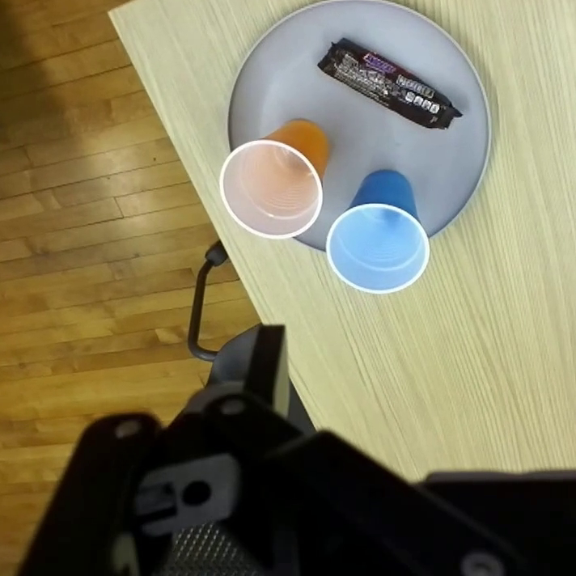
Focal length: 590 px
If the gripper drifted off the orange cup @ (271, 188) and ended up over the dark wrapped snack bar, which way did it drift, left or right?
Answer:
right
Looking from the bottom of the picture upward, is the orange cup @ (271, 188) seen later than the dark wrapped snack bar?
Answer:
no
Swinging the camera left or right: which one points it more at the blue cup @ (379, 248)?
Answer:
right
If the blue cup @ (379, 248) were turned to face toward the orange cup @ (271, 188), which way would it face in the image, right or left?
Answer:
left
